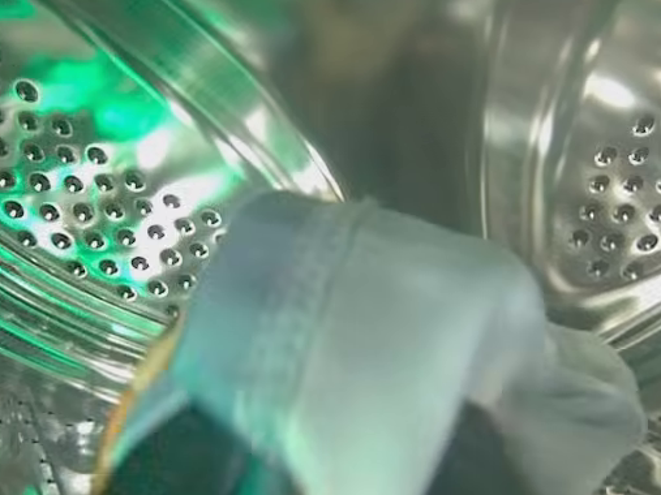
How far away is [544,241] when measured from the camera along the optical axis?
0.26m

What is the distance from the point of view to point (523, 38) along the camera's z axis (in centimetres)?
22.1

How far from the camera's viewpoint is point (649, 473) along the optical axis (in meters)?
0.27

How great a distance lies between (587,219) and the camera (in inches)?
10.10

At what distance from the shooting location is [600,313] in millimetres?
276

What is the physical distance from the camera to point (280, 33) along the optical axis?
0.23 m
